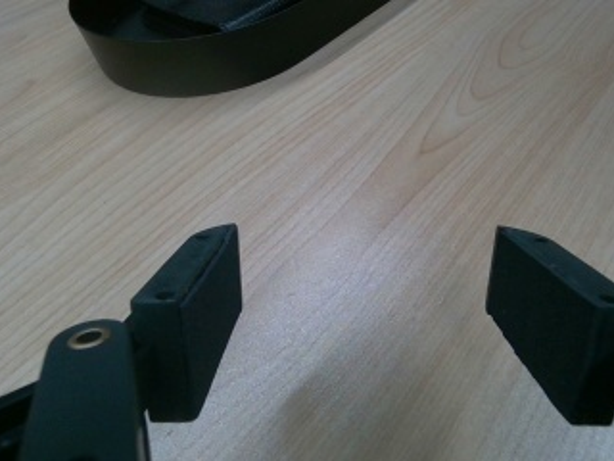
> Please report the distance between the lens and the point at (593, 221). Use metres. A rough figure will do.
Roughly 0.14m.
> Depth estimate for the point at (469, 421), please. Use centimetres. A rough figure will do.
Roughly 11cm.
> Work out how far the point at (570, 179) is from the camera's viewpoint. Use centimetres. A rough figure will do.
Roughly 16cm.
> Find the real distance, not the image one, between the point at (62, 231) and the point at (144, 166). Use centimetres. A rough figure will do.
Roughly 4cm.
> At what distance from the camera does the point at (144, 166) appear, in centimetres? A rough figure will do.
Roughly 19cm.
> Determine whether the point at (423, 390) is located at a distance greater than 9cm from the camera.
Yes.
